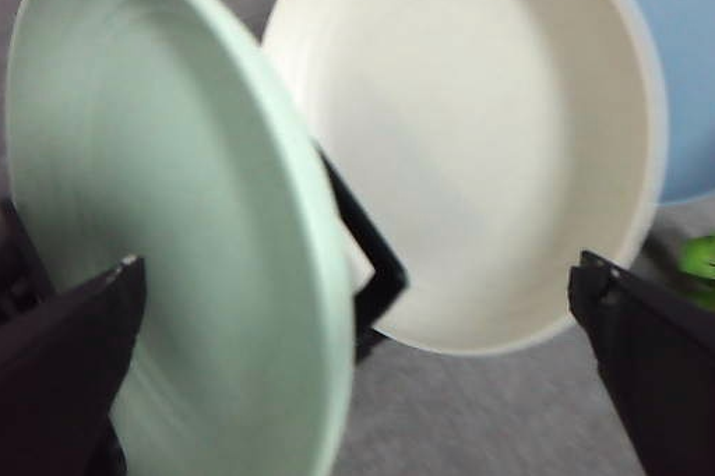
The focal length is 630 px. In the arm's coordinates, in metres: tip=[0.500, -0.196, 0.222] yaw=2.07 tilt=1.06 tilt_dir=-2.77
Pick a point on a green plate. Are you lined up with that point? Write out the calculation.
Green plate: pixel (161, 147)
Spot straight below the gripper: (339, 324)
Gap right in the image ≈ -0.055 m
Gap up in the image ≈ 0.070 m
Image right, in the arm's axes = (cos(yaw), sin(yaw)) = (cos(2.07), sin(2.07)) = (-0.479, 0.878)
Image up, in the arm's axes = (-sin(yaw), cos(yaw)) = (-0.878, -0.479)
Move = gap right × image right + gap up × image up = -0.055 × (-0.479, 0.878) + 0.070 × (-0.878, -0.479) = (-0.035, -0.082) m
New position = tip + move = (0.500, -0.196) + (-0.035, -0.082) = (0.465, -0.278) m
Distance to move = √((-0.035)² + (-0.082)²) = 0.089 m
Lined up (within 0.02 m)? 0.089 ≥ 0.02, so no
